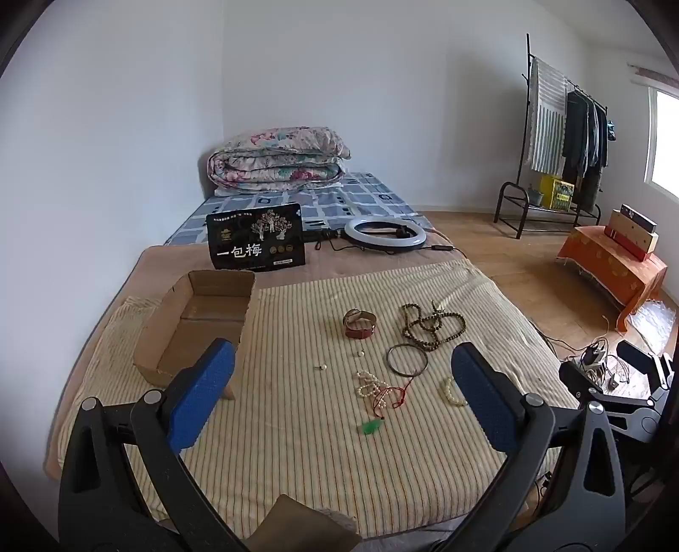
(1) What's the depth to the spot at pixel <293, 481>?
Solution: 0.231 m.
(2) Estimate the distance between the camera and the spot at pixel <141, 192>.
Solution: 0.635 m.
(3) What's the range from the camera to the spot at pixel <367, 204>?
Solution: 1.147 m.
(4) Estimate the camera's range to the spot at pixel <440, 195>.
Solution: 1.999 m.
